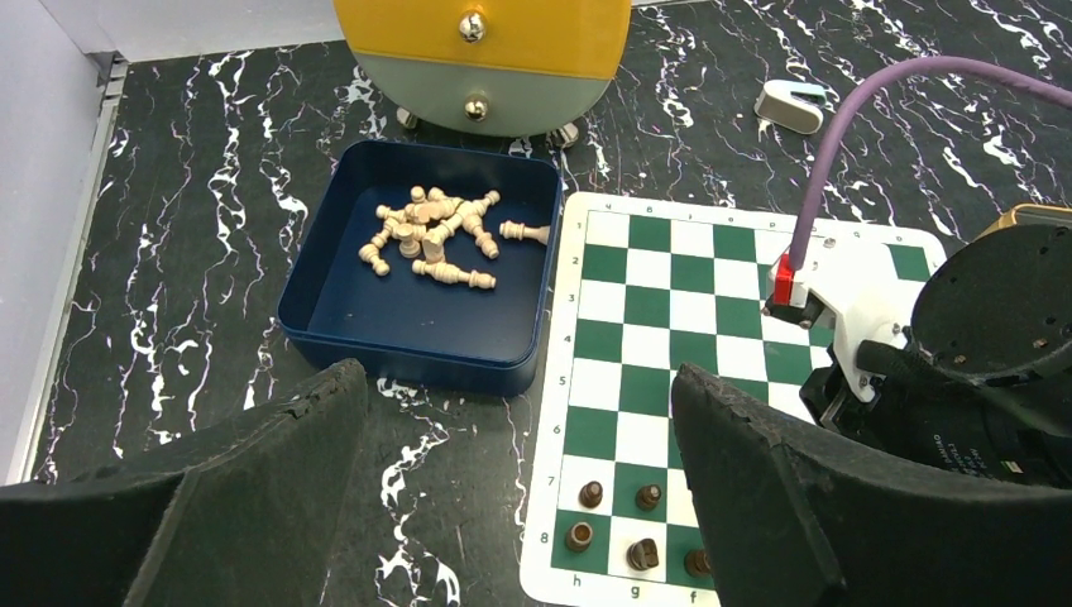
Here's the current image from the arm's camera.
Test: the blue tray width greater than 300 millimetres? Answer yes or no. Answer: No.
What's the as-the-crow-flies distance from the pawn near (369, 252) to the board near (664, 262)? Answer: 246 millimetres.
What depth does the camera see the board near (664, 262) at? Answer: 464 millimetres.
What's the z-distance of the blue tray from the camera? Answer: 429 millimetres.
